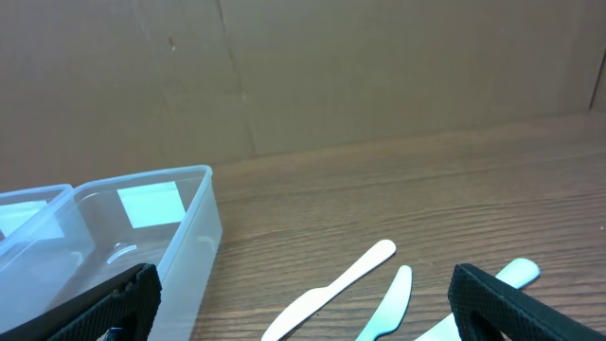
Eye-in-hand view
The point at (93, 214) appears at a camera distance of 41.7 cm.
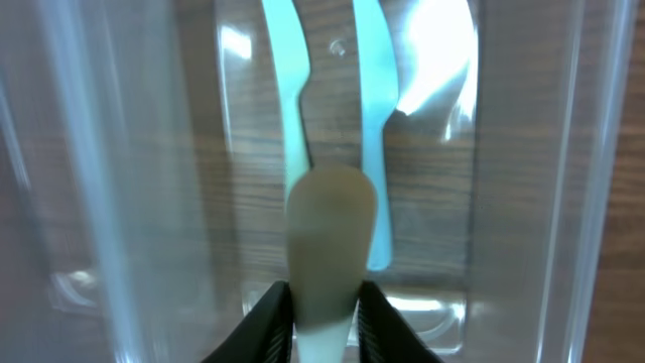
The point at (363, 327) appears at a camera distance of 7.8 cm.
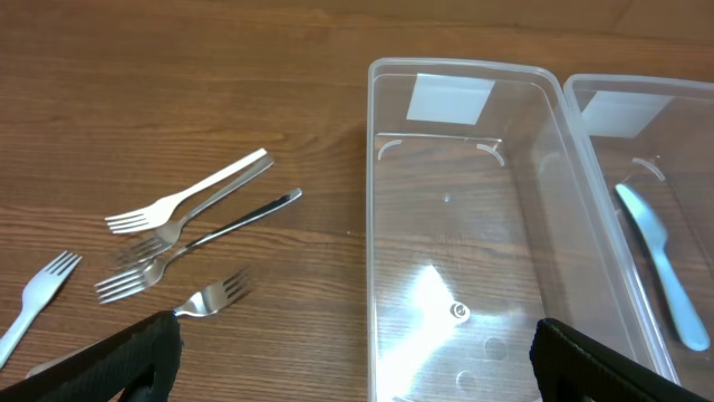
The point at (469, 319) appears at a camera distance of 32.6 cm.
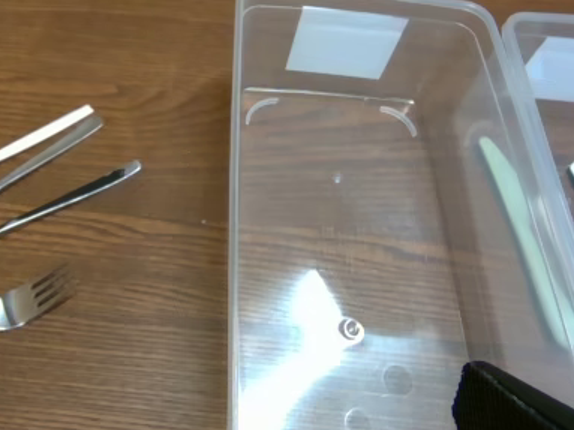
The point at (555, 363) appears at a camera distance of 29.3 cm.
